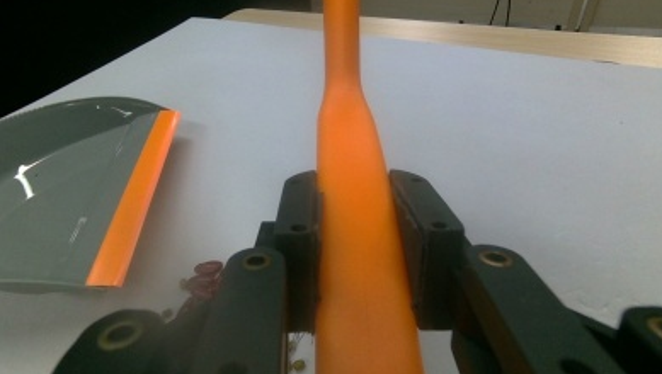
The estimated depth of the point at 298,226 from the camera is 3.1 inches.
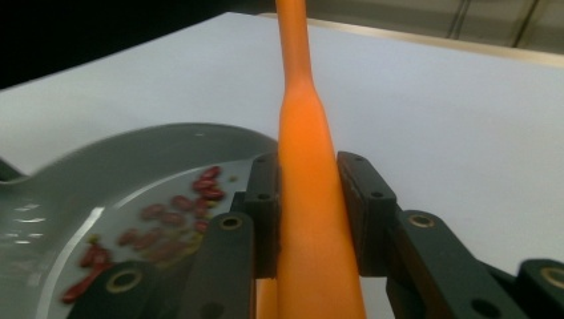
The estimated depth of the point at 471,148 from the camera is 8.3 inches.
